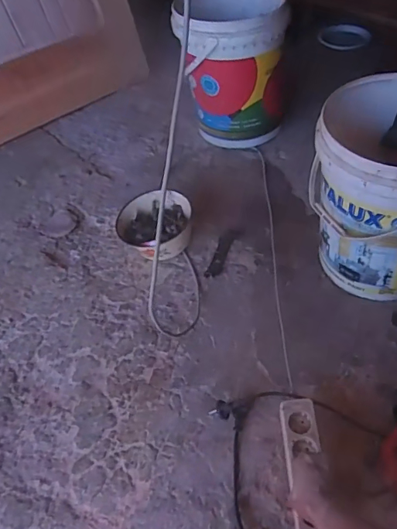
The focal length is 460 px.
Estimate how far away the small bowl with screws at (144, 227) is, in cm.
111.6
